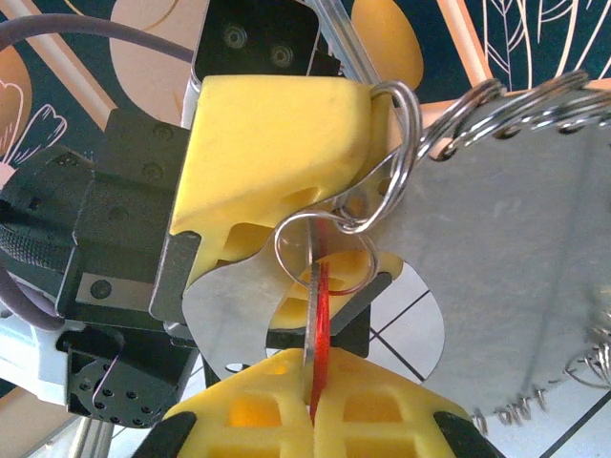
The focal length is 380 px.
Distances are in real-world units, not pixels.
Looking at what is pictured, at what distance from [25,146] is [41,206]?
542 mm

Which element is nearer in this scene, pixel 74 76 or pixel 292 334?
pixel 292 334

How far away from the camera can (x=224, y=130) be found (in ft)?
0.22

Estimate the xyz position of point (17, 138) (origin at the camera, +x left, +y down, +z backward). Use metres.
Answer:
(0.450, -0.147, -0.584)

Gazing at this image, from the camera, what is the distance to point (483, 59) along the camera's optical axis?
48.0 cm

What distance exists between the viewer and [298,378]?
0.07 m

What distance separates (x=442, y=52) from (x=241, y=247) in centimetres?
56.7

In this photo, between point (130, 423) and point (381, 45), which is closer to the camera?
point (130, 423)

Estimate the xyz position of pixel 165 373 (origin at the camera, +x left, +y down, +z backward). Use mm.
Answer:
(76, 77, -205)

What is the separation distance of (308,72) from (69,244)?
13.2cm

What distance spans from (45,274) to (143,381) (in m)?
0.07

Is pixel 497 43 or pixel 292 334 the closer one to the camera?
pixel 292 334

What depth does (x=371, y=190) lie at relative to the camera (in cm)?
6.0

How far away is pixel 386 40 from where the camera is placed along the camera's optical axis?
62.2cm

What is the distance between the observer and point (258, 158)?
0.206ft

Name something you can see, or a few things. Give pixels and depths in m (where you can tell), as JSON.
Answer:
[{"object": "red-headed key", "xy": [324, 305], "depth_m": 0.072}, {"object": "keyring", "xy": [360, 225]}]

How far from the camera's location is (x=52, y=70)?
22.77 inches

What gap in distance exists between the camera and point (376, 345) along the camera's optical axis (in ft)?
1.37
